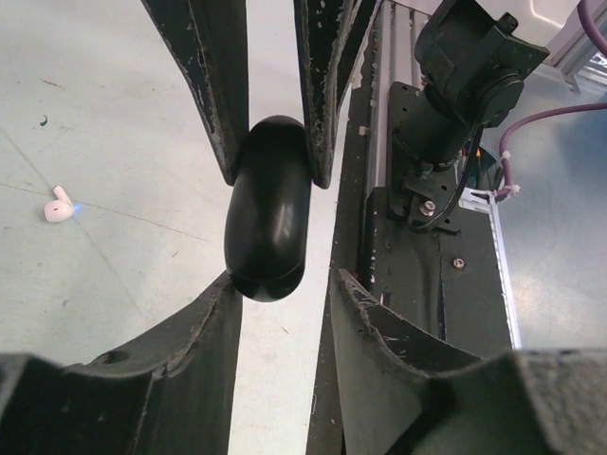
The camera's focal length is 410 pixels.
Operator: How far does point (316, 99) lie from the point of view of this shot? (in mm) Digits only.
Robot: 114
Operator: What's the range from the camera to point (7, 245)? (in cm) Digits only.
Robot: 25.9
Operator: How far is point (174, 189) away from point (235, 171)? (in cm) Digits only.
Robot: 20.1
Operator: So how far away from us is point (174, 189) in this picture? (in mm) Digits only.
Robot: 320
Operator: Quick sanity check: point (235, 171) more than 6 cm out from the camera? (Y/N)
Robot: Y
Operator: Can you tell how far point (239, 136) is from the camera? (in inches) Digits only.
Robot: 5.2
